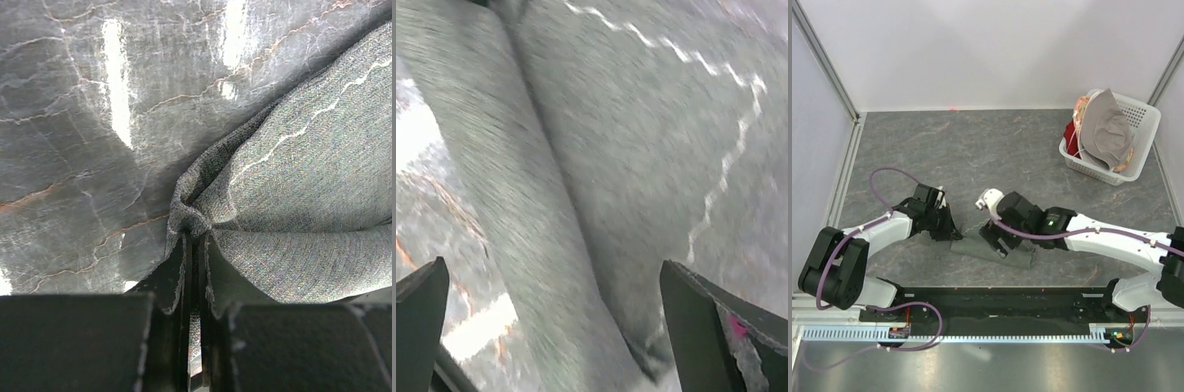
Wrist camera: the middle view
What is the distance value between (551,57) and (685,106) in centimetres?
8.0

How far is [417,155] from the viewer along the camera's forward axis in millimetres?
248

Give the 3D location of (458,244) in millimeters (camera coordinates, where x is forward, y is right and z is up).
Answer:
(255, -80, -29)

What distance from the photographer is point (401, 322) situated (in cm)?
10.0

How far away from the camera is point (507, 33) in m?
0.241

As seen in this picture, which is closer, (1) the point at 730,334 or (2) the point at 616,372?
(1) the point at 730,334

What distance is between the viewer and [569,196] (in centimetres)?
25.3

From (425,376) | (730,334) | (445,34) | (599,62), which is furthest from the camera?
(599,62)

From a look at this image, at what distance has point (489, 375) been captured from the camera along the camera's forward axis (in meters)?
0.265

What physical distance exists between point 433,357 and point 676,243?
16.5 cm

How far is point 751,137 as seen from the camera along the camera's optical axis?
0.830 ft

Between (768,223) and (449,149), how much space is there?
0.184 metres

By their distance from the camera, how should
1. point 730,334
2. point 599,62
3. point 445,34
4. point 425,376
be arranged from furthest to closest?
point 599,62
point 445,34
point 425,376
point 730,334

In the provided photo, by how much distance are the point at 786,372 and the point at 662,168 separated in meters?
0.188

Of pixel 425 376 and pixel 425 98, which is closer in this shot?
pixel 425 376

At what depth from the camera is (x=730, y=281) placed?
0.262 metres

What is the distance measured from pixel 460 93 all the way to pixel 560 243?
87 millimetres

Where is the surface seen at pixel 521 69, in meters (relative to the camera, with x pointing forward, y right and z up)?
(0.244, -0.040, 0.071)

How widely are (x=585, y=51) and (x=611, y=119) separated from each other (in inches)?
1.57

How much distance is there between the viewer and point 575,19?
24.2cm

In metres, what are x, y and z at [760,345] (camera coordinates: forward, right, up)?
(0.080, 0.030, -0.027)

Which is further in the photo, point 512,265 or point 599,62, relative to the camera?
point 599,62

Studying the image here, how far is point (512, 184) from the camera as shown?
0.209 m
